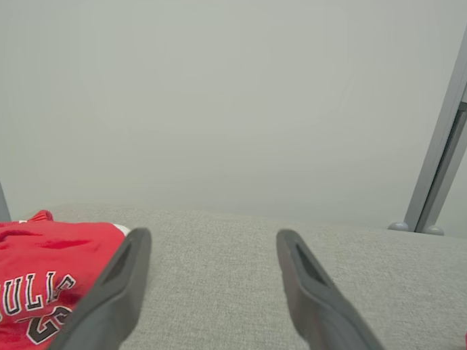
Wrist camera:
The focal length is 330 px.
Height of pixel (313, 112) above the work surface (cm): 8.9
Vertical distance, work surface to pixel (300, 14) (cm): 25.0
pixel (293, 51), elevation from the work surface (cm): 19.2
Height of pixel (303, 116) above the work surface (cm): 8.2
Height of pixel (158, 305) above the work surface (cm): 0.0
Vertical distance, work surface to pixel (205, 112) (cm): 7.8
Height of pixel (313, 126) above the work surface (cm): 6.4
